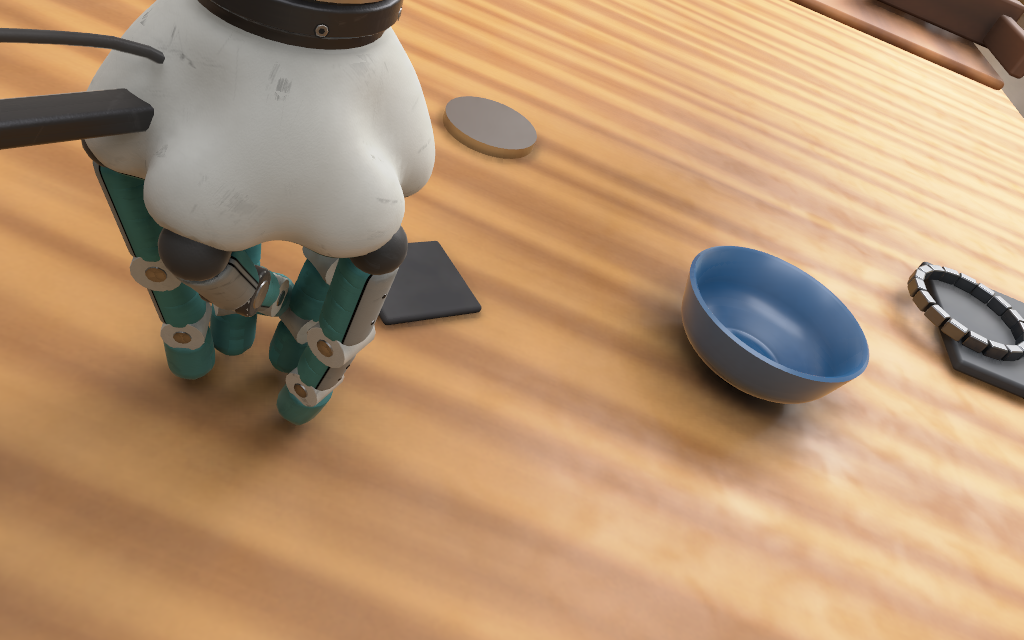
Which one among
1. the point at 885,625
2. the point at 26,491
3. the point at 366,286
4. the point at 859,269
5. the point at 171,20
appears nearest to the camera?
the point at 171,20

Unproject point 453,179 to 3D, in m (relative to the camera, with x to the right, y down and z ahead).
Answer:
(-0.038, -0.092, 0.514)

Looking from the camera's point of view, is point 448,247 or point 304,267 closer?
point 304,267

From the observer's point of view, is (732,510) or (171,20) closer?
(171,20)

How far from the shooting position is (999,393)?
54.2 cm

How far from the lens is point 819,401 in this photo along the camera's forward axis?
46.6 centimetres

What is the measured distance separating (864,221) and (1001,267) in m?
0.142

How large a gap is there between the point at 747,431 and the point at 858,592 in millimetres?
95

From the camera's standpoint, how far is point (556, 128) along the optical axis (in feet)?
2.026

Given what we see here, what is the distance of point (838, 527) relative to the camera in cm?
39.3

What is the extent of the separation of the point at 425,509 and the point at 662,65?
2.026 feet

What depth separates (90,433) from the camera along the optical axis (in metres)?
0.298

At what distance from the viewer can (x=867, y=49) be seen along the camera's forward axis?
1.133 m

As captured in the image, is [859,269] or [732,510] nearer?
[732,510]

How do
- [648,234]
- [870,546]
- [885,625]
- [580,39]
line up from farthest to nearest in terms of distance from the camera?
1. [580,39]
2. [648,234]
3. [870,546]
4. [885,625]

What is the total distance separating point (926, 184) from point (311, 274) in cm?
71.3

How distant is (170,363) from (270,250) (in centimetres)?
10.8

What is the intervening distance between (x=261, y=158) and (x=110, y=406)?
0.160 meters

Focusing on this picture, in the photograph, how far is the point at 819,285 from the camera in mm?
474

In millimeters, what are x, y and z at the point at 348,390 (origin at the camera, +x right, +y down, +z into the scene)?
(-74, 32, 355)

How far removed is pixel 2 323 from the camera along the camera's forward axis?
321mm

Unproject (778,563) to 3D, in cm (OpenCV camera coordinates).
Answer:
(12.3, 11.3, 36.3)

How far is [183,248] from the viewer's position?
21.3 centimetres
